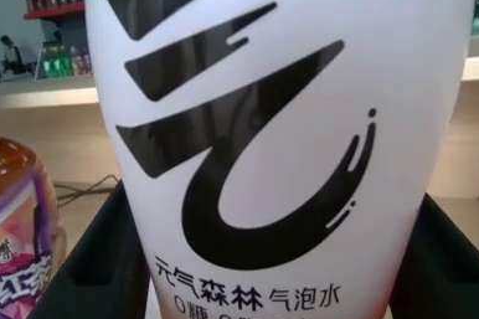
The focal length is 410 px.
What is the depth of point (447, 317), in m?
0.07
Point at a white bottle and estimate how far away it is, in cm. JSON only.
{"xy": [277, 88], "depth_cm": 5.6}
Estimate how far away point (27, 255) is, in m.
0.21
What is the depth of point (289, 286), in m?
0.07
